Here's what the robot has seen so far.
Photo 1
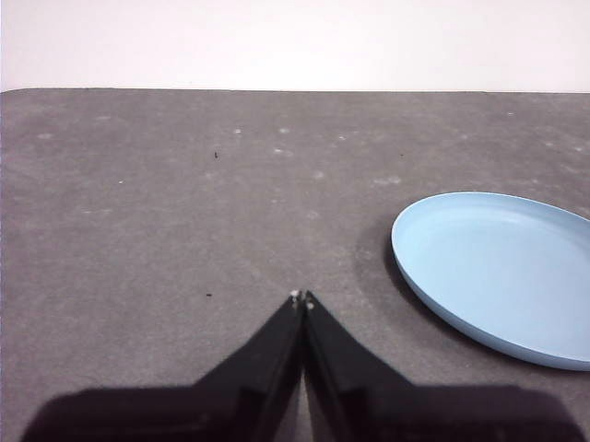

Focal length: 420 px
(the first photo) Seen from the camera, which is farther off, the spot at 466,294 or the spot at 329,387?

the spot at 466,294

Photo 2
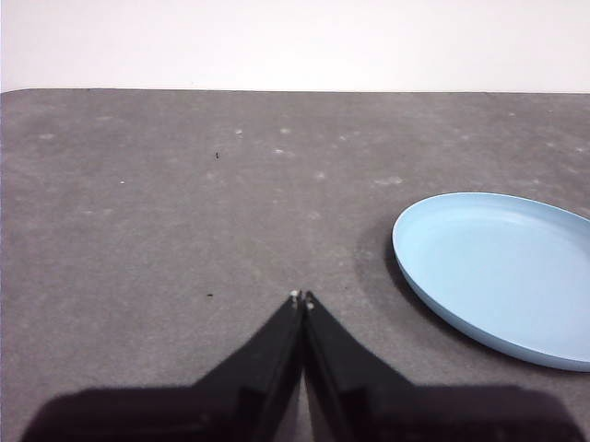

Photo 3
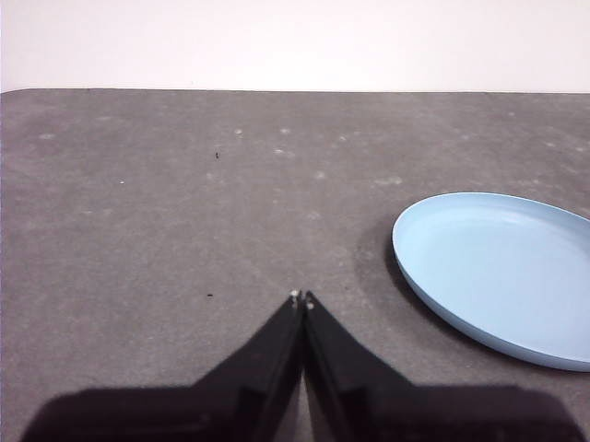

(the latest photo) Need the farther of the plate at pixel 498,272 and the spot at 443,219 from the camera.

the spot at 443,219

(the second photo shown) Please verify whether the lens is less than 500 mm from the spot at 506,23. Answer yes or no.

no

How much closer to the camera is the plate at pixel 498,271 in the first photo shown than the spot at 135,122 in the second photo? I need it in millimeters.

252 mm

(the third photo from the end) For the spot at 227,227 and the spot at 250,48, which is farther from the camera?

the spot at 250,48

